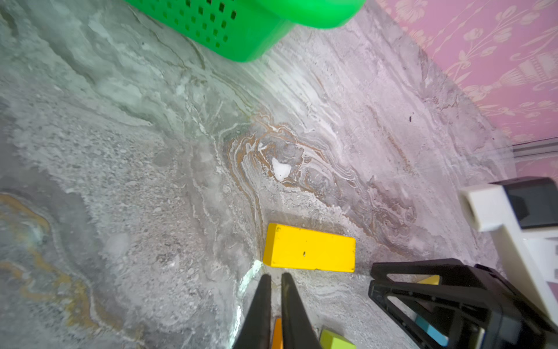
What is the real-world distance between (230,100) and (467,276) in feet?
0.832

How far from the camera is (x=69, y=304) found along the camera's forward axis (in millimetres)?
105

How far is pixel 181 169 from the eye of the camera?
141 mm

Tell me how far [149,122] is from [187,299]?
0.116 m

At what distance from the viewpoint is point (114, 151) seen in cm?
12.5

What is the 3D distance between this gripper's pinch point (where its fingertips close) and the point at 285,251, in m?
0.060

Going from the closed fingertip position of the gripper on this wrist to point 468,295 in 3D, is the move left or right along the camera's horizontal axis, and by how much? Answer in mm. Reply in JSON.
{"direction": "right", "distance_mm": 137}

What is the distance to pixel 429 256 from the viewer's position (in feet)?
0.903

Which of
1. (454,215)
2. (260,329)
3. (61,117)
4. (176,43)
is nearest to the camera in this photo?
(260,329)

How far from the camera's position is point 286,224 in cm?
17.5

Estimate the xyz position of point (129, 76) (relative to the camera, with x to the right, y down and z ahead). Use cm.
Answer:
(-10.2, -6.1, 13.5)

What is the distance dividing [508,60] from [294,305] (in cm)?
57.5

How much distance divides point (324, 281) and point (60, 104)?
0.230 m

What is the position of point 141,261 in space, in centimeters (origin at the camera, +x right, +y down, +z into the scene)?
(-8.4, 5.3, 12.2)

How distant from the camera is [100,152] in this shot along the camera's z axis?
121 millimetres

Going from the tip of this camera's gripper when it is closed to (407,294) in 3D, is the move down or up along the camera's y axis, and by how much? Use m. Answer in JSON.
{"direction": "down", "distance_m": 0.045}

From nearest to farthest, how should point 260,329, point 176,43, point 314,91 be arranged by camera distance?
point 260,329
point 176,43
point 314,91

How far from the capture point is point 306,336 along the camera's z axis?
0.198 ft

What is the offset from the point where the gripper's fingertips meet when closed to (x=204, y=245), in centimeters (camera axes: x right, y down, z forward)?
(-5.2, -0.1, 4.6)

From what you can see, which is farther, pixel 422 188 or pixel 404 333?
pixel 422 188

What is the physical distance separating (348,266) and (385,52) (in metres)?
0.305

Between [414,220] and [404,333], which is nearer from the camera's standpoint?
[404,333]

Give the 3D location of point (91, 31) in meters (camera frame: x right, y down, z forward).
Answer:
(-0.122, -0.087, 0.129)

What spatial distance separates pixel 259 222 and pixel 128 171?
3.87 inches

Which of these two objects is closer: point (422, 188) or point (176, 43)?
point (176, 43)

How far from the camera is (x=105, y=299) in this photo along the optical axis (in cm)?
11.2

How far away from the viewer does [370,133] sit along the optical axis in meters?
0.255
